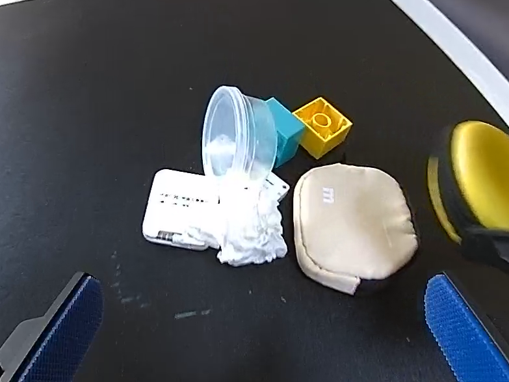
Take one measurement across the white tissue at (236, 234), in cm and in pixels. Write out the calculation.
Physical size ≈ 4.1 cm
Endpoints: (232, 185), (239, 265)
Size in the image = √((239 - 232)² + (265 - 185)²) = 80 px
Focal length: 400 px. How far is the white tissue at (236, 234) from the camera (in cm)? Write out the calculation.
Depth = focal length × physical size / size in the image = 400 × 4.1 / 80 = 20.5 cm
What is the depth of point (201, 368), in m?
0.180
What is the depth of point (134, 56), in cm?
30.6
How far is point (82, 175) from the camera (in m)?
0.231
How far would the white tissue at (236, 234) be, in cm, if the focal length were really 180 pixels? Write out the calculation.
Depth = focal length × physical size / size in the image = 180 × 4.1 / 80 = 9.2 cm
